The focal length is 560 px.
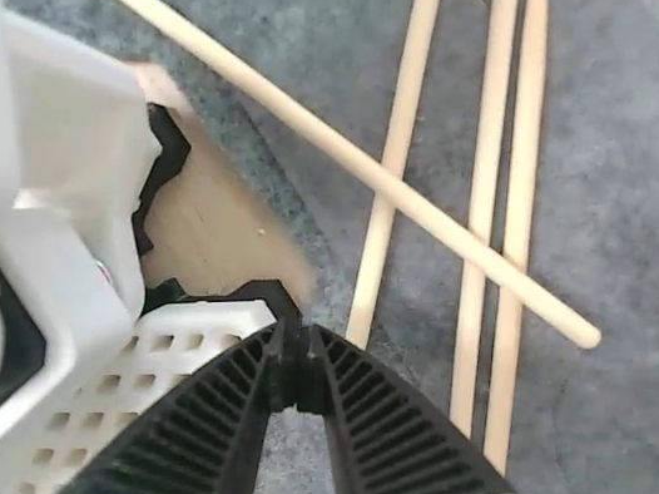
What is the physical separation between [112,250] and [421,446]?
0.244 ft

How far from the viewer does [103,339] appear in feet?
0.332

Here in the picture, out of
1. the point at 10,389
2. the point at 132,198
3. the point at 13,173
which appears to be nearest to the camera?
the point at 13,173

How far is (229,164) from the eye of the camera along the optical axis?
0.490ft

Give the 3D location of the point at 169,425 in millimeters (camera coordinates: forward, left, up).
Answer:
(93, 26, -29)

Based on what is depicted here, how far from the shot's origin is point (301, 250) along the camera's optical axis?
0.481ft

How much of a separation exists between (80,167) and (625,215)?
0.390ft

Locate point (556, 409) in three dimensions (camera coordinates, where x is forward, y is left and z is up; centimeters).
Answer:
(13.9, -5.6, -4.0)

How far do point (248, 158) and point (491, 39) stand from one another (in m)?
0.065

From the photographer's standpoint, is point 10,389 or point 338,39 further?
point 338,39

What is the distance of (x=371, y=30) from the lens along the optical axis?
136mm

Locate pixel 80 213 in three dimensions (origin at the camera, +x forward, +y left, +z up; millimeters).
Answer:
(114, 49, 7)

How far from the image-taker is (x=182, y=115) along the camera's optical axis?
0.149 m

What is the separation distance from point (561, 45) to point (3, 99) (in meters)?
0.114

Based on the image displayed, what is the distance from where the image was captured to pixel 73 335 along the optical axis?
0.094 meters

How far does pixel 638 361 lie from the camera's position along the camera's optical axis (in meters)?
0.134

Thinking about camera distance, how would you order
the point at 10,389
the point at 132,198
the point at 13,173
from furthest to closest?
the point at 132,198
the point at 10,389
the point at 13,173

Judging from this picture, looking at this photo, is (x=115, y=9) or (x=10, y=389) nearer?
(x=10, y=389)

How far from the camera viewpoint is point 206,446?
3.54 inches

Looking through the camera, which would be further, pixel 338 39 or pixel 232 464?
pixel 338 39

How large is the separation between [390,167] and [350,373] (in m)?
0.053

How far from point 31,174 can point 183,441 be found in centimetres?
5.3

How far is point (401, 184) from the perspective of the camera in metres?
0.137
